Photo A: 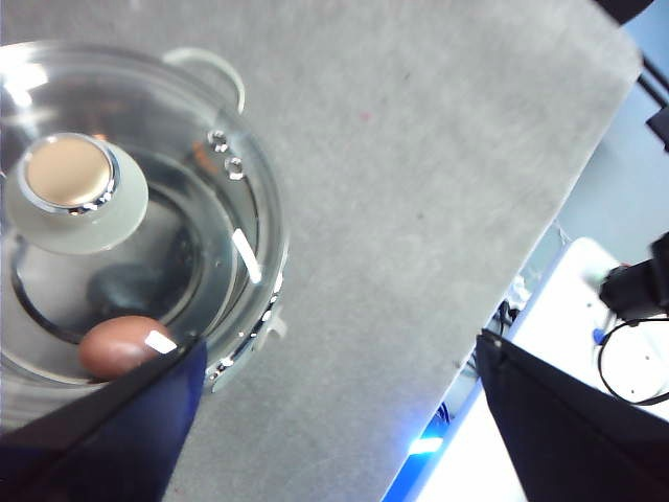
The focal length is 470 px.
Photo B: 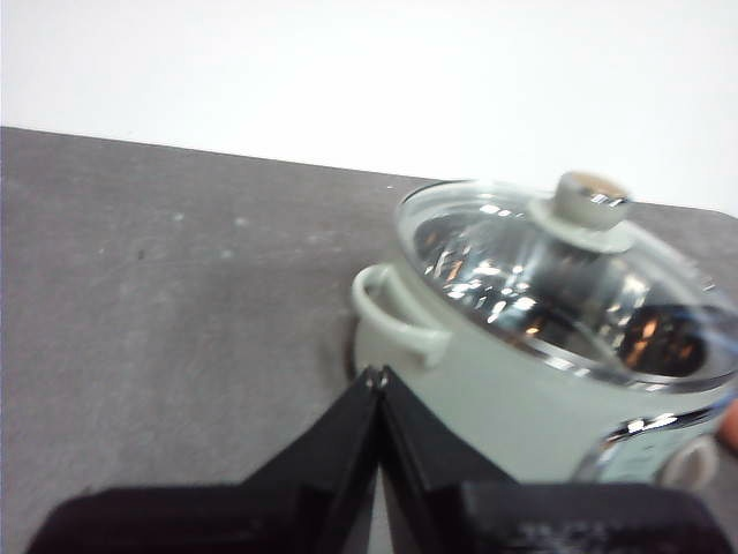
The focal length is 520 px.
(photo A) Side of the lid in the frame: left.
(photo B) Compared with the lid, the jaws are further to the left in the image.
